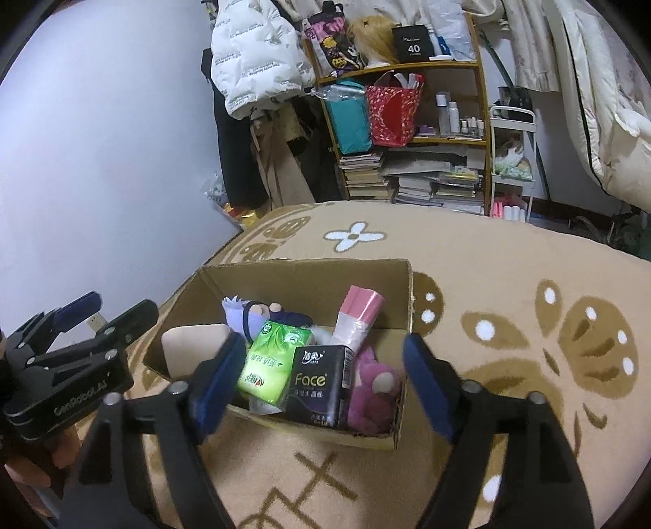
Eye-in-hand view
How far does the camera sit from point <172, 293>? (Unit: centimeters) ~112.2 cm
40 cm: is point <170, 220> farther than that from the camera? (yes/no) yes
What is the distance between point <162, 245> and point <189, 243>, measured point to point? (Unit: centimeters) ~15.3 cm
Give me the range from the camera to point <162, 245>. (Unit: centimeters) ~102.9 cm
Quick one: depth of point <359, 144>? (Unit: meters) ~0.955 m
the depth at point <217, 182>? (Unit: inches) ~44.1 in
